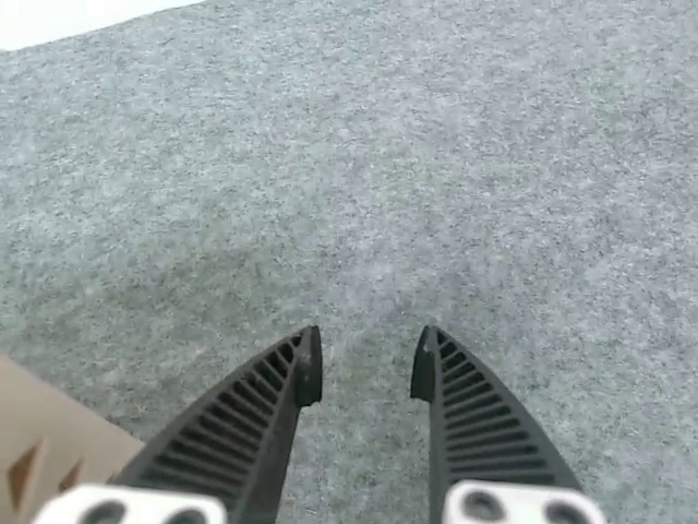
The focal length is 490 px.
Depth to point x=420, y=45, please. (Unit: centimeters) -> 32.1 centimeters or so.
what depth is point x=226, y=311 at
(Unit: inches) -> The depth is 9.0 inches.
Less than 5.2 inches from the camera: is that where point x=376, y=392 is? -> no
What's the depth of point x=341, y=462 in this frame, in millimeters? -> That's 195 millimeters.
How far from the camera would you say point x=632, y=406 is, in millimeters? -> I'd say 201 millimeters.
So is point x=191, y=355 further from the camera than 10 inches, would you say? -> no
